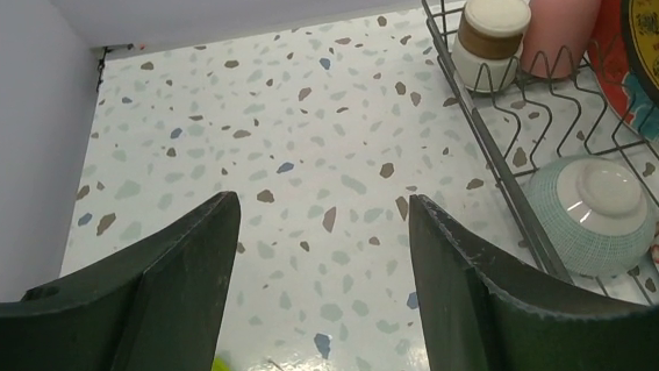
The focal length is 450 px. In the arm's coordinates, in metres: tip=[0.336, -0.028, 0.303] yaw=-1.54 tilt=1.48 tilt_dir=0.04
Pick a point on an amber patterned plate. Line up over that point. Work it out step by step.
Amber patterned plate: pixel (649, 50)
Going straight down, the gripper lands at: (371, 360)
Error right in the picture ~ 0.255 m
Error up in the picture ~ 0.212 m
Picture right, in the arm's axes = (cos(yaw), sin(yaw)) = (cos(-1.54), sin(-1.54)) = (0.031, -1.000)
Picture up, in the arm's axes = (-sin(yaw), cos(yaw)) = (1.000, 0.031)
Move = error right * picture right + error up * picture up = 0.255 * (0.031, -1.000) + 0.212 * (1.000, 0.031) = (0.220, -0.248) m
Target = tip + move = (0.336, -0.028) + (0.220, -0.248) = (0.556, -0.276) m
Length of the move = sqrt(0.220**2 + (-0.248)**2) = 0.332 m
Lined up before moving (within 0.02 m)? 0.332 >= 0.02, so no
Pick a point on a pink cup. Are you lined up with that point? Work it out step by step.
Pink cup: pixel (566, 0)
Going straight down, the gripper lands at: (371, 360)
Error right in the picture ~ 0.206 m
Error up in the picture ~ 0.285 m
Picture right, in the arm's axes = (cos(yaw), sin(yaw)) = (cos(-1.54), sin(-1.54)) = (0.031, -1.000)
Picture up, in the arm's axes = (-sin(yaw), cos(yaw)) = (1.000, 0.031)
Move = error right * picture right + error up * picture up = 0.206 * (0.031, -1.000) + 0.285 * (1.000, 0.031) = (0.291, -0.197) m
Target = tip + move = (0.336, -0.028) + (0.291, -0.197) = (0.627, -0.225) m
Length of the move = sqrt(0.291**2 + (-0.197)**2) = 0.351 m
Lined up (within 0.02 m)? 0.351 >= 0.02, so no
